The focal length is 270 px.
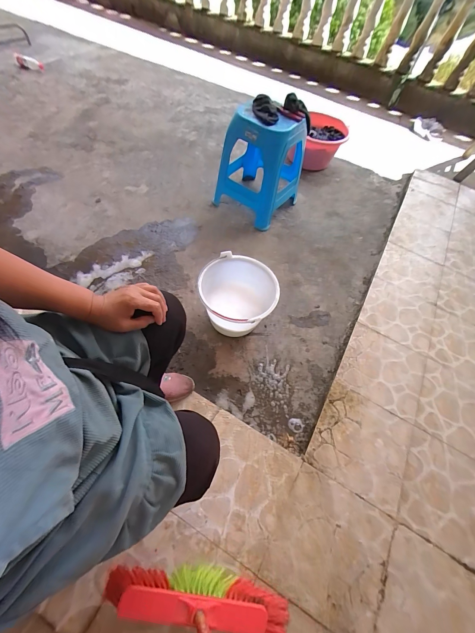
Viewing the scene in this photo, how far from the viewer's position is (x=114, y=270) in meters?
1.173

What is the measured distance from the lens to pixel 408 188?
159.7 centimetres

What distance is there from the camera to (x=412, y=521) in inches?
29.85

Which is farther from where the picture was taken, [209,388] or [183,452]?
[209,388]

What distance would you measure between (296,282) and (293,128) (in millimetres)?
621

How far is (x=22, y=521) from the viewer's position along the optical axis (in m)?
0.240

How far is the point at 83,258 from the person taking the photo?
3.884 feet

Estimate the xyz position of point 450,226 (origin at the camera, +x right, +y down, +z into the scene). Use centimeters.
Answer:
(114.3, -48.4, 144.2)

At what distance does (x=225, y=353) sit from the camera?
3.344ft

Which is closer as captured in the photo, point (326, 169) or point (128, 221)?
point (128, 221)

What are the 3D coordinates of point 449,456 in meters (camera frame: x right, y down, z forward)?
(0.681, 0.451, 0.865)

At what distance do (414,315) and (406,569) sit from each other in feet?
2.774

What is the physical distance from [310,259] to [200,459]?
105.2cm

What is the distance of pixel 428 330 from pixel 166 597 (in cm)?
119.6

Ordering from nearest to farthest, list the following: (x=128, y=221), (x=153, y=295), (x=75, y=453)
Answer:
(x=75, y=453), (x=153, y=295), (x=128, y=221)

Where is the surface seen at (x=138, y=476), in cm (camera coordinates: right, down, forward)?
(-14.7, 23.8, 39.9)

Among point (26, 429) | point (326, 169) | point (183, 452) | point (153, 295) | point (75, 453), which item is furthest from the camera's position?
point (326, 169)

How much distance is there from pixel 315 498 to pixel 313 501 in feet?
0.037

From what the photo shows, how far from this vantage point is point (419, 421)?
90.9 centimetres

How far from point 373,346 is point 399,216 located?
84.4 centimetres

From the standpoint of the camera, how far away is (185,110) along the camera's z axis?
193.5cm

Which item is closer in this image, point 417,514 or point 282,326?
point 417,514

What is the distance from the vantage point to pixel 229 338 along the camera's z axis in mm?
1064
